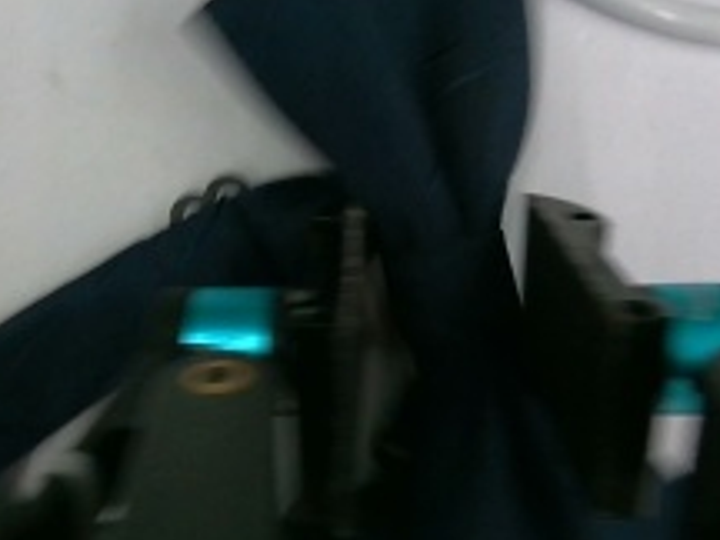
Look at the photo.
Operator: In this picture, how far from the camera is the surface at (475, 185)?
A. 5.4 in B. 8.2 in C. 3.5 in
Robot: C.
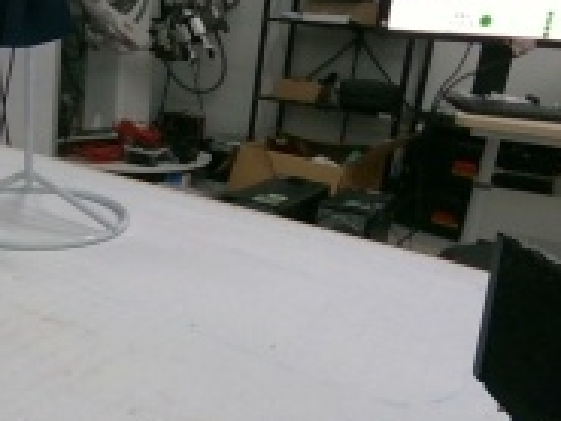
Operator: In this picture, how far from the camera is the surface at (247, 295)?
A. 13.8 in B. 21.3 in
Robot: A.
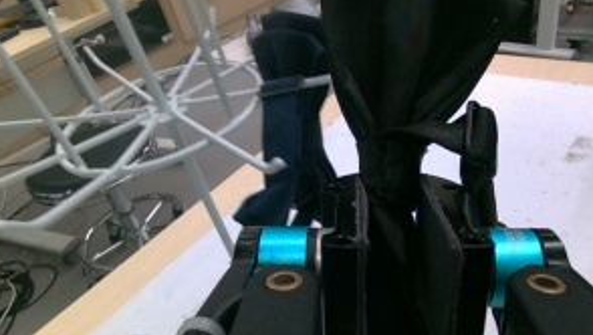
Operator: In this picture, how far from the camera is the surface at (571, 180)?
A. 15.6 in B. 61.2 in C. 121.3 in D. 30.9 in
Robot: A.
